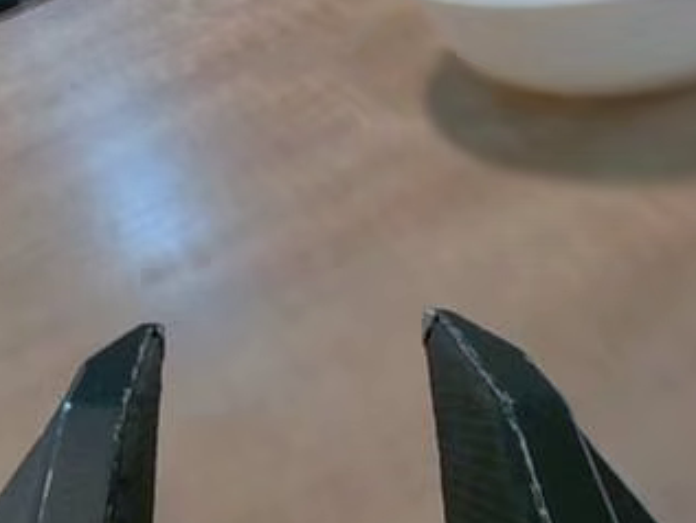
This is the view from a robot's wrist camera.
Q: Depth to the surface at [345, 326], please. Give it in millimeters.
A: 231 millimeters.
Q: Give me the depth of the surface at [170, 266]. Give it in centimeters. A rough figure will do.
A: 28 centimeters.
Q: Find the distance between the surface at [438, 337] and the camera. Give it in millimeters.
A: 106 millimeters.
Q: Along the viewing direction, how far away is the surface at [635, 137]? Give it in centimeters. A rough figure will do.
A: 26 centimeters.
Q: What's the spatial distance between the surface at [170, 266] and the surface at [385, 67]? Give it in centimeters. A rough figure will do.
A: 13 centimeters.
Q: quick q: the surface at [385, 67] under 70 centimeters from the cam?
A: Yep.
